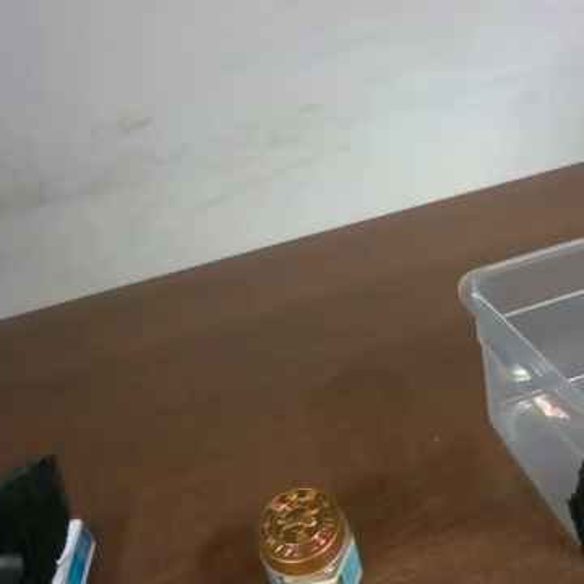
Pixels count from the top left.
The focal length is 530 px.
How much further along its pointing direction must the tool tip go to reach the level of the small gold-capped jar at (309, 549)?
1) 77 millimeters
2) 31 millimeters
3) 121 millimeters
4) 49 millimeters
1
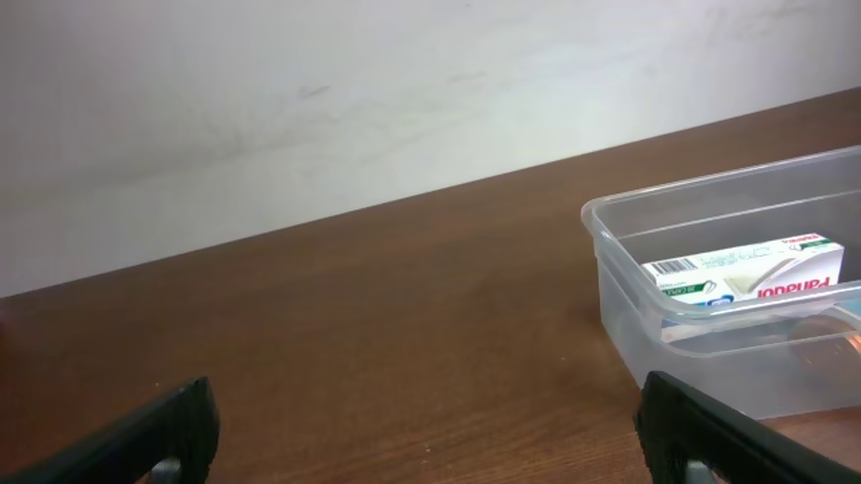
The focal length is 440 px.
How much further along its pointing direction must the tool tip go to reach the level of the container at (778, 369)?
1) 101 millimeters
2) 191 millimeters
1
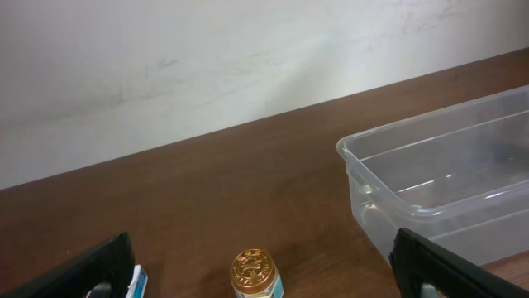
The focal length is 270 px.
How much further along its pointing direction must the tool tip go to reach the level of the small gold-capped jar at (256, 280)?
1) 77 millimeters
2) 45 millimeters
1
